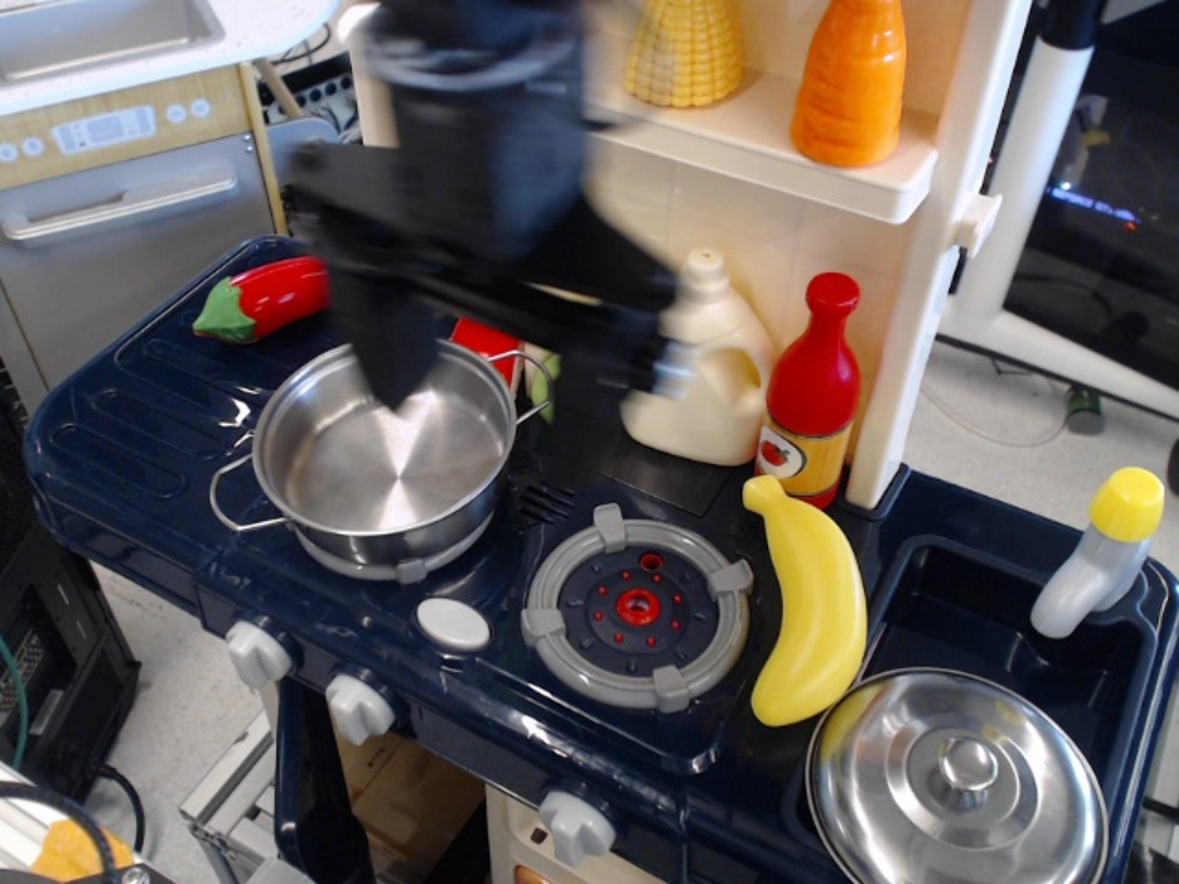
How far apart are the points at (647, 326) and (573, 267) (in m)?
0.021
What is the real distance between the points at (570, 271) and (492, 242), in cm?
1.8
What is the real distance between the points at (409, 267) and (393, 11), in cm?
6.8
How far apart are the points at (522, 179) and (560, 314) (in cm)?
3.6
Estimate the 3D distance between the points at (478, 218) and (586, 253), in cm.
2.6
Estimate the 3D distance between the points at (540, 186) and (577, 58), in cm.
2.8
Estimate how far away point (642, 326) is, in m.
0.251
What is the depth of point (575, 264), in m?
0.246
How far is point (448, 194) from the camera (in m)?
0.238
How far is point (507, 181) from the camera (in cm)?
23.1
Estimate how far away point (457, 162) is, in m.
0.231
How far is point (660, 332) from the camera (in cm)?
25.9
